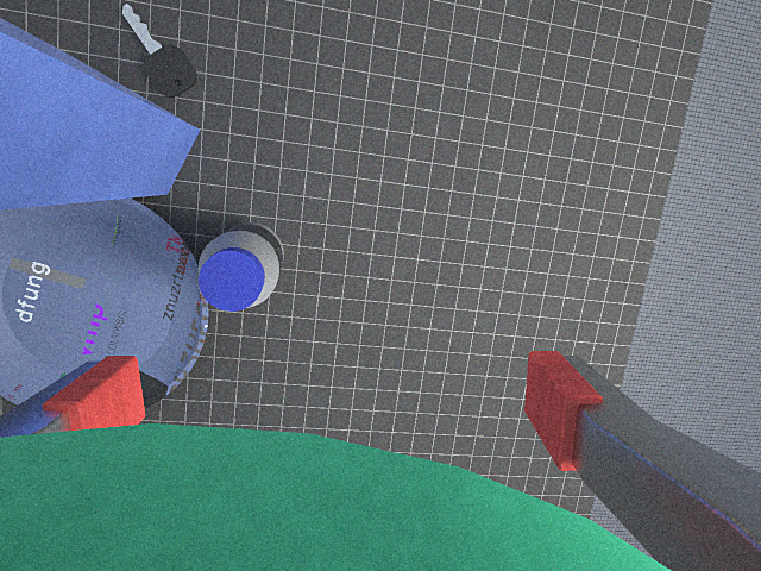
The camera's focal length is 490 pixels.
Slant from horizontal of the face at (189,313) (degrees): 31
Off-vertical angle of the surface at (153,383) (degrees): 57
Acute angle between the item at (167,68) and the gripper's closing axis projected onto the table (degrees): 59
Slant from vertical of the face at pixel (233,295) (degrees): 90
